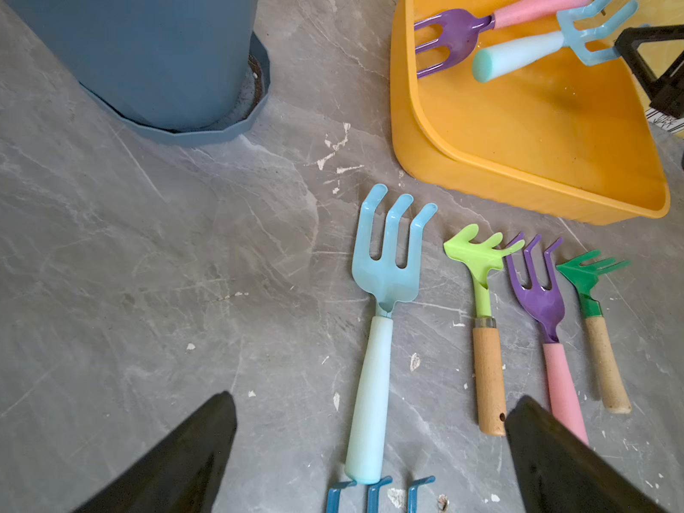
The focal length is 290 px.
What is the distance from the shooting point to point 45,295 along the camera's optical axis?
0.614 feet

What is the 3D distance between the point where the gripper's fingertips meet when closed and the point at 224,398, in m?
0.046

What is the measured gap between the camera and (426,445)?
0.744ft

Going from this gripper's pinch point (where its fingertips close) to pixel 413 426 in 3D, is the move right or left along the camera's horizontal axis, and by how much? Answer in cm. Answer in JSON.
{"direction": "right", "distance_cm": 4.9}

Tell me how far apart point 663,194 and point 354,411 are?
42.0 cm

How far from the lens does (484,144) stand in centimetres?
32.6

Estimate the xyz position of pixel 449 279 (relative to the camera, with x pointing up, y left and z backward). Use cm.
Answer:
(-2.1, -10.5, -27.2)

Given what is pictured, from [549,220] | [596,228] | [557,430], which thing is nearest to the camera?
[557,430]

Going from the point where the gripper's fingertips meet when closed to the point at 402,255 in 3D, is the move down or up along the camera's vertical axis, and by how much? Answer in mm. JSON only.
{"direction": "up", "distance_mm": 49}

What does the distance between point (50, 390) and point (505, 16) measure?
1.591 ft

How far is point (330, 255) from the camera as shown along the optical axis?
0.800 ft

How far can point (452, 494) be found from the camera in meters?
0.223

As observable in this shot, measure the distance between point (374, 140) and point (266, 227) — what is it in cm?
13.9

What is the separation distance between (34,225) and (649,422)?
0.586 m

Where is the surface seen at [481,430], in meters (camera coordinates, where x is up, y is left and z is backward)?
(-0.136, -0.117, -0.233)

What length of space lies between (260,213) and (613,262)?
426 millimetres

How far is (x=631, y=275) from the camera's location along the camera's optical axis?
359mm

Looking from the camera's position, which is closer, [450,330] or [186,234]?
[186,234]

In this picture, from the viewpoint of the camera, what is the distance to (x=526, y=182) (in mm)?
243

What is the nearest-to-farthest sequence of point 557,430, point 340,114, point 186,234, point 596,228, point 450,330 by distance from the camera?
point 557,430, point 186,234, point 450,330, point 340,114, point 596,228

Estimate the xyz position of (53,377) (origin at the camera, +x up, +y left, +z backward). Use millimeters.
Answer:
(-64, 163, -179)

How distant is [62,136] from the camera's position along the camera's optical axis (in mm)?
210

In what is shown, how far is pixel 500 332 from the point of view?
274 millimetres

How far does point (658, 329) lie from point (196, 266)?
0.547 metres

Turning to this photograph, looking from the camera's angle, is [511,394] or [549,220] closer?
[511,394]

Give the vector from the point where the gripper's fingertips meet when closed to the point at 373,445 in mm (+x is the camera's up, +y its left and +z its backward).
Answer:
(-72, -14, -101)

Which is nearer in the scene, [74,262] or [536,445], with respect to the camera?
[536,445]
